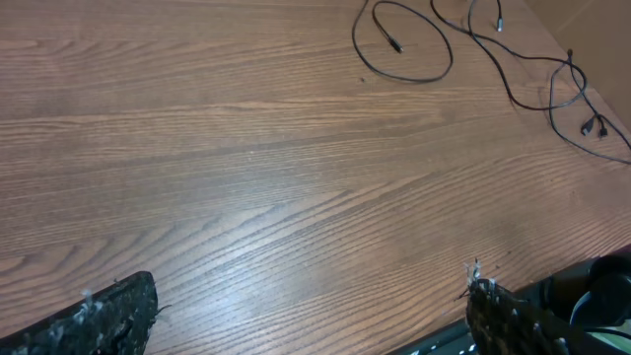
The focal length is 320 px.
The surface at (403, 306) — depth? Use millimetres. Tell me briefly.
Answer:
It's about 400 mm away.
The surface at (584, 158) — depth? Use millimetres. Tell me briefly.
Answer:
It's about 663 mm away.
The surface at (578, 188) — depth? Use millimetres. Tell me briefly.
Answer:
It's about 612 mm away.
